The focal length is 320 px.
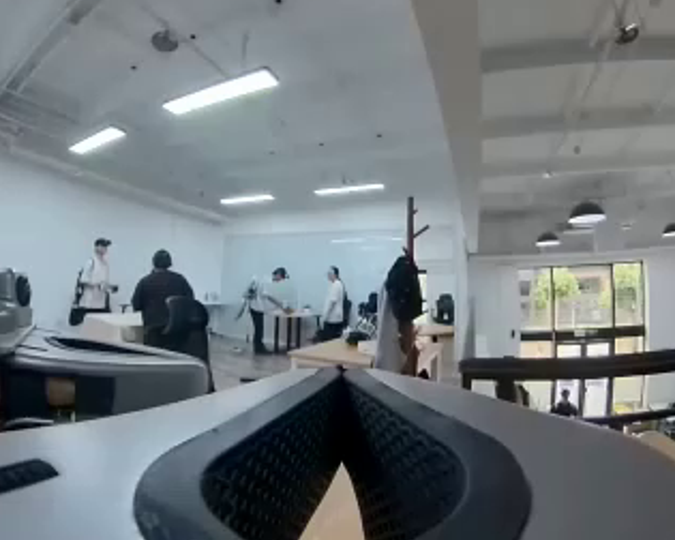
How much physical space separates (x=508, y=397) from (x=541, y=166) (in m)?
5.174

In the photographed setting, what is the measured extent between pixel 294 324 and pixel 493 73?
483.5cm

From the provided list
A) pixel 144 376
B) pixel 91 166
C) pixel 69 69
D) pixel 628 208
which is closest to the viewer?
pixel 144 376

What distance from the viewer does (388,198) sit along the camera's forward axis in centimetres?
581.3

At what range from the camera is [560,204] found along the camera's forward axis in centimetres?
583.6

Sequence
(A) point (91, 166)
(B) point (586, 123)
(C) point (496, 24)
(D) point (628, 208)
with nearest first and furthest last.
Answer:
1. (C) point (496, 24)
2. (B) point (586, 123)
3. (A) point (91, 166)
4. (D) point (628, 208)

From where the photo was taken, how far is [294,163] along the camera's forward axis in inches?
222.23

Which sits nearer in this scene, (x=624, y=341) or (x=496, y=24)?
(x=496, y=24)

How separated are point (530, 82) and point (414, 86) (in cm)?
144.7

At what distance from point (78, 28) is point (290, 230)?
4.533 metres

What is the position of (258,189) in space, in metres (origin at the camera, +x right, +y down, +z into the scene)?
(-1.565, -1.544, 6.059)

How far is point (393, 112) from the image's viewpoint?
3870 millimetres

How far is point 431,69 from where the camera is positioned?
1.091 m

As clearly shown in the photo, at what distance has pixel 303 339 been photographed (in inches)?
223.06

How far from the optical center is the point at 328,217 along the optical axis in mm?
5906

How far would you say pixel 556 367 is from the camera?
103.4 centimetres

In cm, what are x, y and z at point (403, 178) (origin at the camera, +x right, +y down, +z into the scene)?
(120.2, -161.6, 553.2)

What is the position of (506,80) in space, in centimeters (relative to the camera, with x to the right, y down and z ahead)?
(203.1, -217.7, 309.9)

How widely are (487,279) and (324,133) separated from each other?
483.2 cm

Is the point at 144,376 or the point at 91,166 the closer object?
the point at 144,376

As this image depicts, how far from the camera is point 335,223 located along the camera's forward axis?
19.262 feet

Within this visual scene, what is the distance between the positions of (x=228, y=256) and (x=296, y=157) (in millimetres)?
2423

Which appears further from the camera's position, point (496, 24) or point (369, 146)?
point (369, 146)
